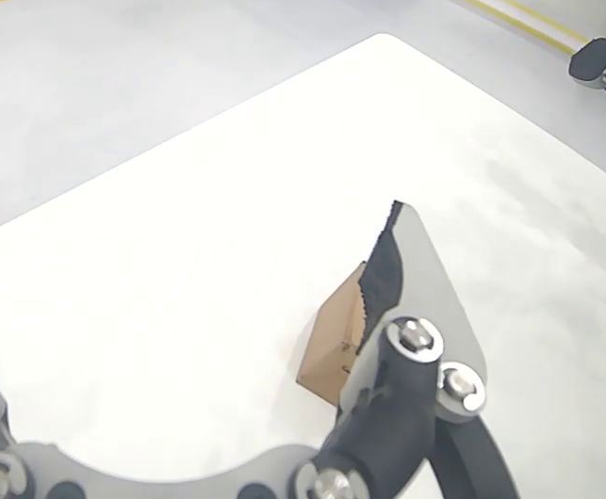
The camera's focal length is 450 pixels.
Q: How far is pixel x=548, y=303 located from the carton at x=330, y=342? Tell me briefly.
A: Somewhere around 32 centimeters.
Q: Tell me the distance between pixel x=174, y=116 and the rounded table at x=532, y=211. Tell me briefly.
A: About 110 centimeters, straight-line.
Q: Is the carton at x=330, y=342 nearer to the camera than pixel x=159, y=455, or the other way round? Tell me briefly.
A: That's pixel x=159, y=455.
